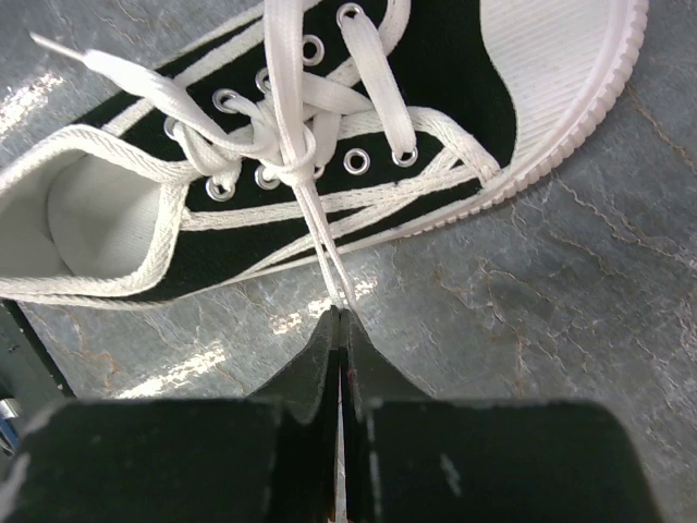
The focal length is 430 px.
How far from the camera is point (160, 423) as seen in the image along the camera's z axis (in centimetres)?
3.3

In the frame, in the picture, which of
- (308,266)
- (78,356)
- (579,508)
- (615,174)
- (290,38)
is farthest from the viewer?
(78,356)

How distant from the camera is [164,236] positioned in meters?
0.13

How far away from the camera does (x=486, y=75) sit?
0.13m

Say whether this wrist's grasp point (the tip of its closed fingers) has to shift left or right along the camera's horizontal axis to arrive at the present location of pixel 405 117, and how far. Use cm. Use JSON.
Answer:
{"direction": "right", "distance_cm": 2.0}

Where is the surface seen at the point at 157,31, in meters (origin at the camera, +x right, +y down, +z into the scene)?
(-0.086, -0.105, 0.191)

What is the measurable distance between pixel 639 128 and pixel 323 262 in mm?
129

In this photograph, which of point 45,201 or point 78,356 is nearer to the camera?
point 45,201

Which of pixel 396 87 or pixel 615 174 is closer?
pixel 396 87

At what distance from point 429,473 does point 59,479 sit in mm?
27

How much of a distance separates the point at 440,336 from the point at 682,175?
114 millimetres

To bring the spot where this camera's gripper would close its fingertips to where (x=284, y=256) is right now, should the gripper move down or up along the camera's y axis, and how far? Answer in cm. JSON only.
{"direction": "up", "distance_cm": 2.3}

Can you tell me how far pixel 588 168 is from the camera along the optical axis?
16.6cm

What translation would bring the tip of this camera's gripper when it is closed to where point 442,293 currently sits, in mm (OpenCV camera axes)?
(46, -7, 44)

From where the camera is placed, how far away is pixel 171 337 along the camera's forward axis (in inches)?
9.22

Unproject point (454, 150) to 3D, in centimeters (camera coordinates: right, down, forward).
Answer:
(3.5, -3.6, 13.6)

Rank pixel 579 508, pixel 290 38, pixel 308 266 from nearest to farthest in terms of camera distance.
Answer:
1. pixel 579 508
2. pixel 290 38
3. pixel 308 266

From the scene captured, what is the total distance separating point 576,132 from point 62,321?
0.28m

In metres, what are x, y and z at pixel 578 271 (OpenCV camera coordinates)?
(0.097, 0.004, 0.177)

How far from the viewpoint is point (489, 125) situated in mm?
136

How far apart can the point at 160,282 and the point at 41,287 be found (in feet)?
0.13

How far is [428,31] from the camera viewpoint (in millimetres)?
130

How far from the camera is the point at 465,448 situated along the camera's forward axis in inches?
1.26

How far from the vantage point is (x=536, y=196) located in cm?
17.3

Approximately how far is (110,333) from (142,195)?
110 mm

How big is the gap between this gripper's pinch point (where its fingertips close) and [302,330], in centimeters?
7.0
